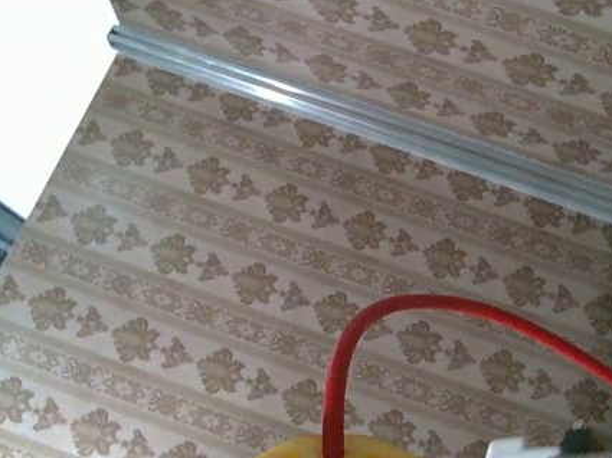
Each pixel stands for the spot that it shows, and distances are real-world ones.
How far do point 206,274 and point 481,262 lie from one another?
17.09 inches

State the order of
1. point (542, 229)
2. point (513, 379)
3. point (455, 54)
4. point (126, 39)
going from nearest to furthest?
point (455, 54) < point (513, 379) < point (542, 229) < point (126, 39)

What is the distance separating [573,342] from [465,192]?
0.953 feet

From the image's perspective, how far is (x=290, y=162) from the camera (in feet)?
3.059

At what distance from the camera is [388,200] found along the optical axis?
3.003ft

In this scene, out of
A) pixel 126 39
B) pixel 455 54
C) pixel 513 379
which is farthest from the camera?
pixel 126 39

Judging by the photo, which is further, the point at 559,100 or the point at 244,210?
the point at 244,210

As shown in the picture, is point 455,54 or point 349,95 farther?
point 349,95

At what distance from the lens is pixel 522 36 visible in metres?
0.678

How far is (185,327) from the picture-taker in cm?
84.8

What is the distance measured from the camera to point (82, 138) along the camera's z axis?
0.940 meters

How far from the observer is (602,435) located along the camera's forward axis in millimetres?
810

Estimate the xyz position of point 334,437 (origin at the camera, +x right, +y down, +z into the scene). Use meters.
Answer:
(0.004, 0.032, 0.085)

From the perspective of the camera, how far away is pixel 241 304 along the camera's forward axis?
860 millimetres

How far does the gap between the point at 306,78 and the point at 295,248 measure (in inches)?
10.90

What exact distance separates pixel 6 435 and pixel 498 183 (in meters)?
0.844

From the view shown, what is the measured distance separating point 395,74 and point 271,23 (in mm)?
194

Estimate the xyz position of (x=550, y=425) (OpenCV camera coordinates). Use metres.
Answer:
(0.366, 0.293, 0.813)

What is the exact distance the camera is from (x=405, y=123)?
3.031ft

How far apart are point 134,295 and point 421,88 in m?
0.533

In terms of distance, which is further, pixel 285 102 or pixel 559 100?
pixel 285 102

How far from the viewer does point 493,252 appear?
0.892 m

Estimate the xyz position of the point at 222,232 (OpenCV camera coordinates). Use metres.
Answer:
(-0.131, 0.006, 0.895)
